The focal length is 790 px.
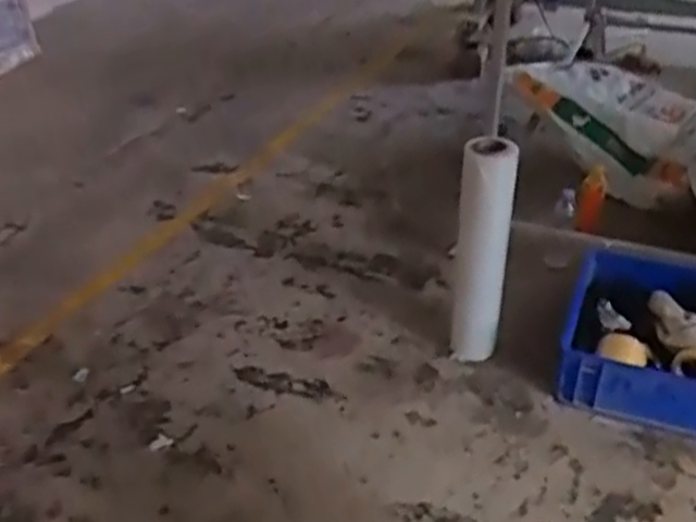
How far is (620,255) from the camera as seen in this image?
76.28 inches

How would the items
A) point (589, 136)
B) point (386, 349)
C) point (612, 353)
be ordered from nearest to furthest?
point (612, 353)
point (386, 349)
point (589, 136)

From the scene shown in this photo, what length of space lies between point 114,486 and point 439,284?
39.38 inches

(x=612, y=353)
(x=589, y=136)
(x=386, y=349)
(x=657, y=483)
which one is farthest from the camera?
(x=589, y=136)

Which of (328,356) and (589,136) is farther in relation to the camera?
(589,136)

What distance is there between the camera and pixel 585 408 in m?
1.676

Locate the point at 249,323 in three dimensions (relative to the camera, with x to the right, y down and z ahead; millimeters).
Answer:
(-249, 158, 1981)

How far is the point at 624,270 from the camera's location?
1931 millimetres

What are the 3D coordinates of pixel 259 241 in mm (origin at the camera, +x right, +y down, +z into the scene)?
(-270, -58, 2389)

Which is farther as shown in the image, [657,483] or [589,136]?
[589,136]

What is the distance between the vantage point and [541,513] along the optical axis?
4.835ft

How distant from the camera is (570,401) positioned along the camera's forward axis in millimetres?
1678

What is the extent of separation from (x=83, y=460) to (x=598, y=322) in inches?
44.32

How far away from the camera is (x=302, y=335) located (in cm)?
193.2

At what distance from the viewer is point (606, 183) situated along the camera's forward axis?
2.242 metres

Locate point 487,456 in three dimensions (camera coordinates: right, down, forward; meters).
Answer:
(0.282, 0.394, 1.591)

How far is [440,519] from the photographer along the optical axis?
1.452 meters

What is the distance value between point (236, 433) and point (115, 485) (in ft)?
0.849

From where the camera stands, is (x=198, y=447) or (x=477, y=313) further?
(x=477, y=313)

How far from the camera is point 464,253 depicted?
1.812 meters

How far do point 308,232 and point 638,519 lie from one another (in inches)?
53.23

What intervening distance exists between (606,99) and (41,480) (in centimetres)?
209.0

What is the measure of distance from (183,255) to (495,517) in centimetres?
121.2
